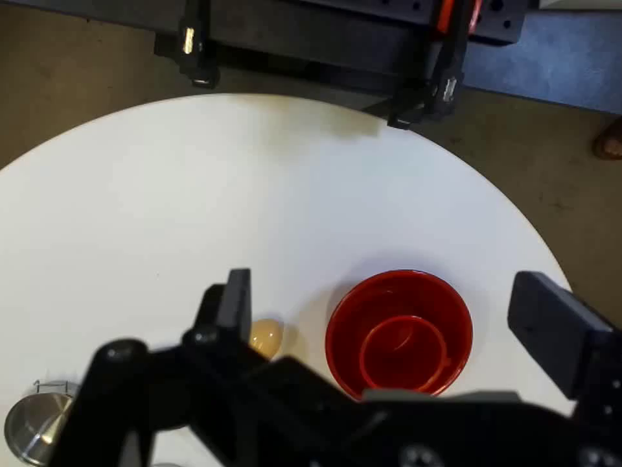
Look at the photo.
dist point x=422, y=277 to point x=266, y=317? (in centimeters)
The straight-line distance between point x=422, y=277 and point x=266, y=317 is 18.6 centimeters.
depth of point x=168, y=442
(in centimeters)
Point x=168, y=442 has a depth from the camera of 58.7 centimeters.
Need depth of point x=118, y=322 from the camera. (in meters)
The camera sees point x=118, y=322 at a depth of 0.547 meters.
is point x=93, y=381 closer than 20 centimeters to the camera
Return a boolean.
True
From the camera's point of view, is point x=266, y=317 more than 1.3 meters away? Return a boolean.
False
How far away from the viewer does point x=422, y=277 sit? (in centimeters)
From the viewpoint of this photo, point x=422, y=277 is 51.3 centimeters away.
